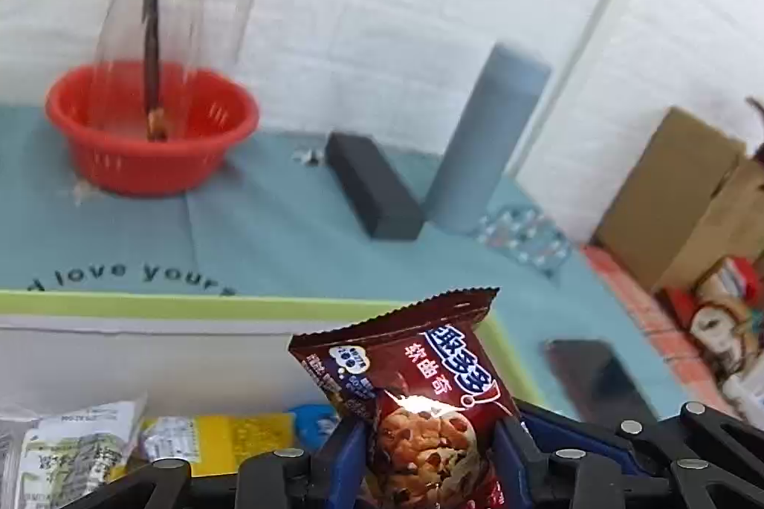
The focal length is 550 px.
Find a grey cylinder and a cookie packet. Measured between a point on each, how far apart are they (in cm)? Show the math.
Grey cylinder: at (509, 86), depth ~ 45.8 cm
Cookie packet: at (415, 371), depth ~ 14.7 cm
Offset across the image ~ 21.6 cm
Depth offset = 45.8 - 14.7 = 31.1 cm
Straight-line distance = sqrt(offset across the image**2 + depth offset**2) = sqrt(21.6**2 + 31.1**2) = 37.9 cm
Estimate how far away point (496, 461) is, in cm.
13.5
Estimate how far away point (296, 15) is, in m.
0.488
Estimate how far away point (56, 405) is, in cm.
22.3
